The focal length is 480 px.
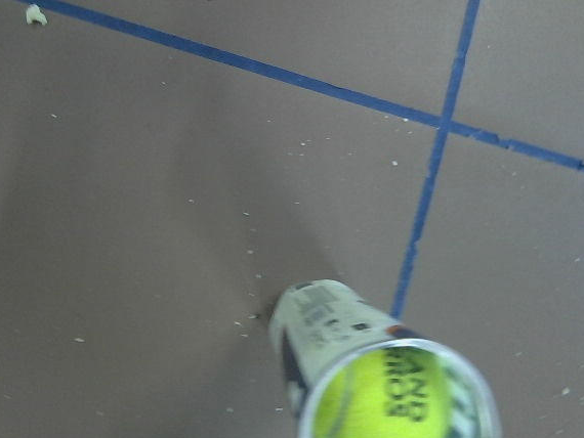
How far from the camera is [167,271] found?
0.38m

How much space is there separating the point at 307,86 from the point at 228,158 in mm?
88

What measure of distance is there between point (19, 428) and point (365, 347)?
310 mm

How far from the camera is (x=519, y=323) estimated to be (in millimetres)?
411

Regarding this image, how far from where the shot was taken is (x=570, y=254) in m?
0.41

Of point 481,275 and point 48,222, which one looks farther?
point 481,275

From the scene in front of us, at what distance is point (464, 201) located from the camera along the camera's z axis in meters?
0.41

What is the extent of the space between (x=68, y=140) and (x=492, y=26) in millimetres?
364

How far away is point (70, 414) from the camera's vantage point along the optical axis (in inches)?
14.78

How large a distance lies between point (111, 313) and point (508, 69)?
1.274 feet

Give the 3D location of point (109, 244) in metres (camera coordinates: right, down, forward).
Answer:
(-0.146, 0.020, 0.378)

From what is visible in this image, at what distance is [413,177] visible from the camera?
1.316 feet

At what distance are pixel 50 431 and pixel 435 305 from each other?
32.8 centimetres

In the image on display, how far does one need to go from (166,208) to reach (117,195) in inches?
1.57

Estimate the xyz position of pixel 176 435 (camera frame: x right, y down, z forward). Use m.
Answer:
(-0.093, 0.175, 0.384)

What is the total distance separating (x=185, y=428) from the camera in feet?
1.26

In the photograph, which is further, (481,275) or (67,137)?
(481,275)

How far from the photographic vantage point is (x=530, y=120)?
41.1cm

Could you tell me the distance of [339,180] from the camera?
39.5cm

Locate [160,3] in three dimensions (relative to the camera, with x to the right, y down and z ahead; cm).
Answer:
(-10.6, -17.4, 38.1)
